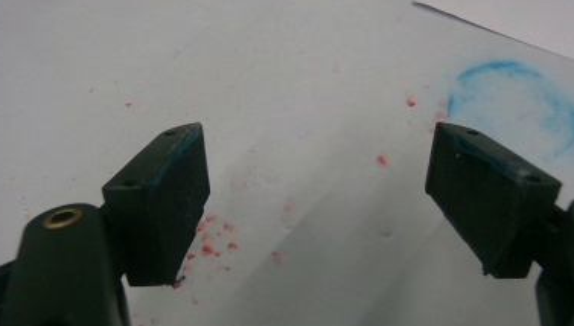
From the viewpoint of this photo, the spot at (491, 78) is 13.4 cm away.
From the lens, the spot at (166, 121) is about 17.0 cm away.
The direct distance between the spot at (548, 297) and the spot at (14, 105) works out to 27.0 cm.
The z-distance from the camera to the spot at (548, 297) is 6.4 cm.
Measured in 3D, the distance from the spot at (166, 121) to the spot at (181, 104) is 1.2 cm.
The z-distance from the camera to the spot at (181, 104) is 17.2 cm.
Along the optical axis, the spot at (14, 105) lies beyond the spot at (408, 83) by 6.5 cm.
